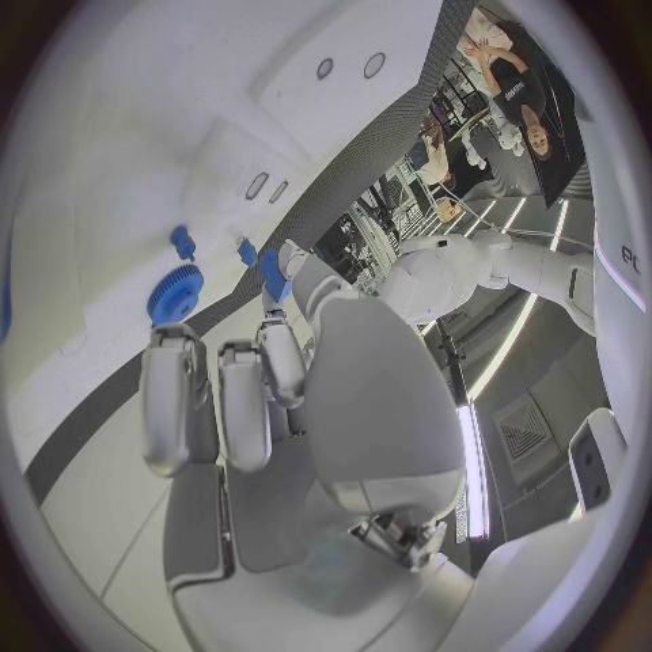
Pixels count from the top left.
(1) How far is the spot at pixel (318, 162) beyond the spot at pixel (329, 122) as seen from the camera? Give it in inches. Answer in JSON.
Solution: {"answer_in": 2.0}
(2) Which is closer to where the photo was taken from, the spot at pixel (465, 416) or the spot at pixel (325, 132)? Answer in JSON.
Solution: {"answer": "spot at pixel (325, 132)"}
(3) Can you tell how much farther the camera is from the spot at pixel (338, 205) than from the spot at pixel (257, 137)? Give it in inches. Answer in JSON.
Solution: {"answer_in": 13.5}
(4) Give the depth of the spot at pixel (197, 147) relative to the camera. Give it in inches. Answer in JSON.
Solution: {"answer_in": 2.6}
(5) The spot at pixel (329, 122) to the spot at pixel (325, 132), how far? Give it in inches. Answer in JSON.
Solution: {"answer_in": 0.4}
